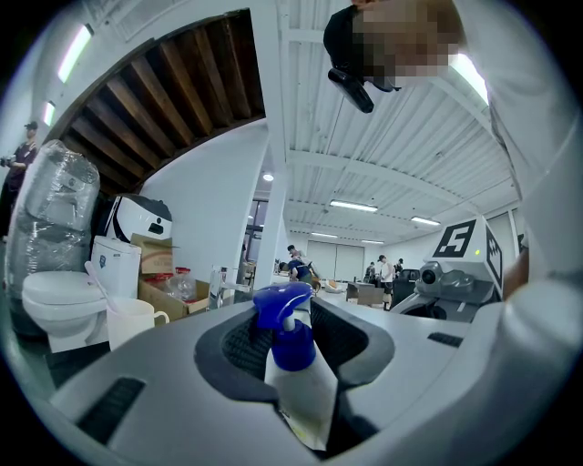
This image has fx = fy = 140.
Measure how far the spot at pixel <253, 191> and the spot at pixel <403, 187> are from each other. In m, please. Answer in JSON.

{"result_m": 3.10}

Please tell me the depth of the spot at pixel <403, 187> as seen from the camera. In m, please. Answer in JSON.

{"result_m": 2.47}

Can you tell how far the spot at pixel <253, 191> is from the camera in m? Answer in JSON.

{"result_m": 1.41}

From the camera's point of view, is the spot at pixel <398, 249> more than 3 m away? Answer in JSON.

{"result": true}

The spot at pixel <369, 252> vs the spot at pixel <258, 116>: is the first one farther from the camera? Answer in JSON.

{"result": true}

